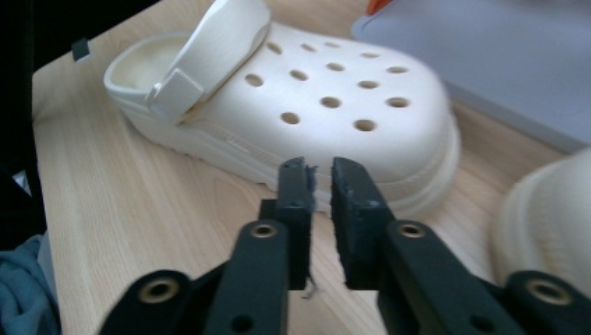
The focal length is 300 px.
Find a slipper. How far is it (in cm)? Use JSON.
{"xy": [252, 94], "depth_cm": 15.8}
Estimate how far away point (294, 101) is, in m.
0.15
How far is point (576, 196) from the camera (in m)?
0.11
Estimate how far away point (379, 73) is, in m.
0.15
